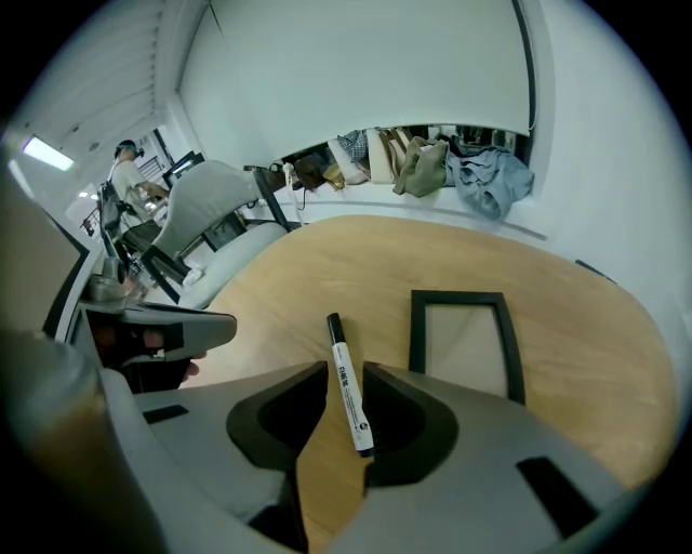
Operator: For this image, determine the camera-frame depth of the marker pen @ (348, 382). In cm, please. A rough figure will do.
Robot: 14
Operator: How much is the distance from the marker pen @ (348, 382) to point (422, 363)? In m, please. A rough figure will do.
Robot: 0.07
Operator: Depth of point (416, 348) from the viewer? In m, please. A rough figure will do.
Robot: 0.14
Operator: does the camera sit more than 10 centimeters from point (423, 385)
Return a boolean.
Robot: False
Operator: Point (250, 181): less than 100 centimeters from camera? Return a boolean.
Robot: True
